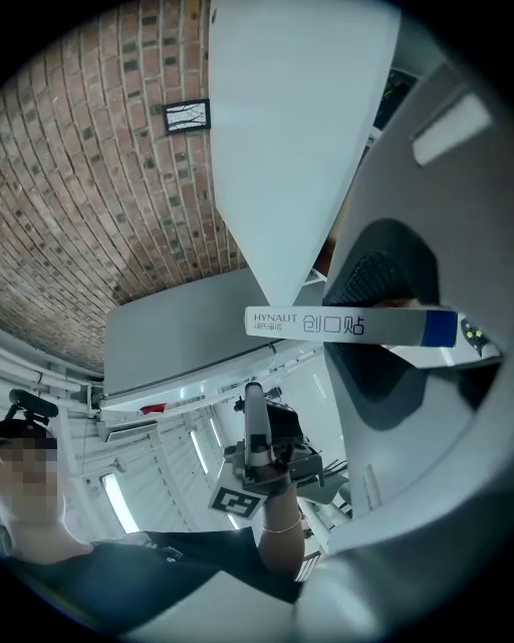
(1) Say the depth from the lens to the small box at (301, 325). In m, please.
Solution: 0.102 metres
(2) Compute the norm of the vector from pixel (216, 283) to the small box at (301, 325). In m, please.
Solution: 0.795 metres
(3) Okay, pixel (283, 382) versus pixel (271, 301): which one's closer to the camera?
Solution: pixel (271, 301)
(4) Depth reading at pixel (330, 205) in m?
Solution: 0.117 metres
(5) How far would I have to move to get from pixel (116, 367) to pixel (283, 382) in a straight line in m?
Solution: 2.956 metres
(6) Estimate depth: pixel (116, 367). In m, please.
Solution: 0.571 metres
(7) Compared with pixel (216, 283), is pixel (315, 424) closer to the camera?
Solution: no
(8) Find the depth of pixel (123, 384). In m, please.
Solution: 0.539 metres
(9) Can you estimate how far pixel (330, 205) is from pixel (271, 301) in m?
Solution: 0.241 metres
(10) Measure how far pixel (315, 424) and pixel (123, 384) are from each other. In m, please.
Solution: 2.682 metres
